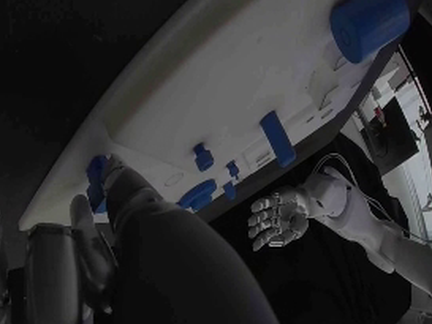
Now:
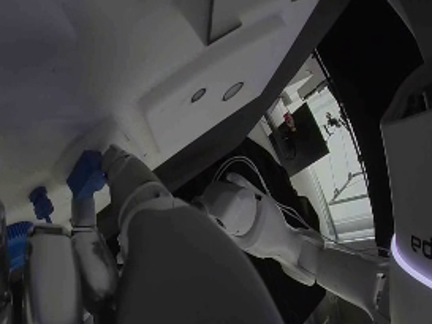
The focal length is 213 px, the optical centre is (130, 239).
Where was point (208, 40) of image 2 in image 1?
[319, 110]
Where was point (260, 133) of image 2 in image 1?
[352, 128]
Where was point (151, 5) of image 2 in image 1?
[300, 95]
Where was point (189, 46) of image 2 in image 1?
[308, 101]
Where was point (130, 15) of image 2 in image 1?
[294, 98]
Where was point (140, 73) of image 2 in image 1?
[289, 114]
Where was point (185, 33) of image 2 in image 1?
[308, 98]
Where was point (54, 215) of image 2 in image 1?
[222, 180]
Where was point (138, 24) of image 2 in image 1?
[295, 100]
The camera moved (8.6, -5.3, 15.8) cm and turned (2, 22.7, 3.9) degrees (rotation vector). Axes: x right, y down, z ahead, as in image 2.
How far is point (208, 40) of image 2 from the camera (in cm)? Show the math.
In image 1: (319, 110)
Lens distortion: too large to triangulate
Depth ≈ 6.4 cm
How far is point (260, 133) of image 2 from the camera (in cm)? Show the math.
In image 1: (352, 128)
Lens distortion: too large to triangulate
Depth ≈ 141.3 cm
